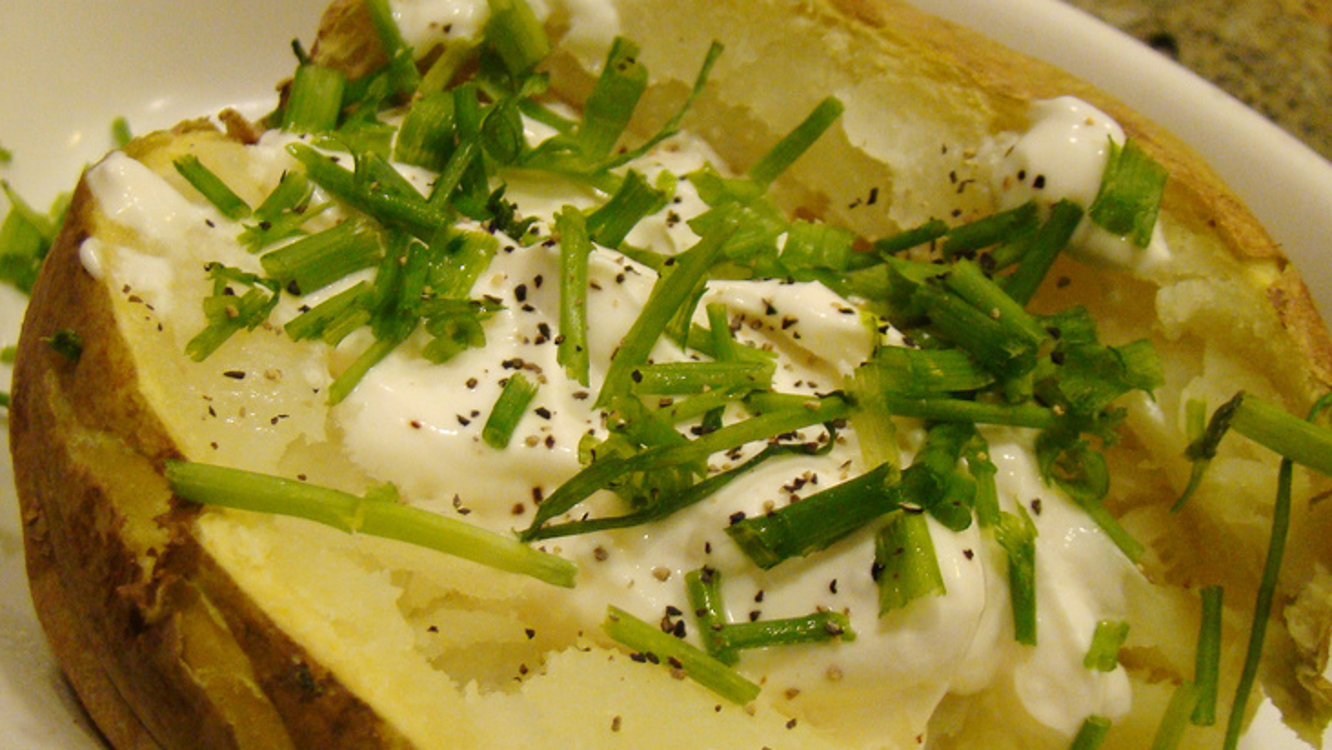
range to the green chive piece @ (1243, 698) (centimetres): 13.1
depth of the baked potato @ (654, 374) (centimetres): 12.6
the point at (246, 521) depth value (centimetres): 11.5
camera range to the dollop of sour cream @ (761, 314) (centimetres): 13.5
